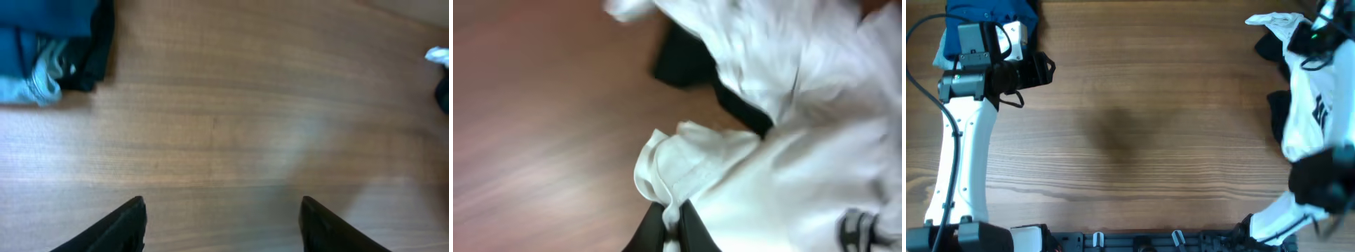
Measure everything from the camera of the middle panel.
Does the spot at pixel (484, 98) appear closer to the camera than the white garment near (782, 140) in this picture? no
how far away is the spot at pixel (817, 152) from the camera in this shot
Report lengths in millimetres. It's roughly 248 mm from the lens.
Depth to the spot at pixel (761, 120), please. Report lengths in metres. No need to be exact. 0.29 m or so.
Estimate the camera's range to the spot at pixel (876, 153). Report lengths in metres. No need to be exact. About 0.25 m from the camera.
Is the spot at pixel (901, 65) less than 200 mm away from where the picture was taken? no
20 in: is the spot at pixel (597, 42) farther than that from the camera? no
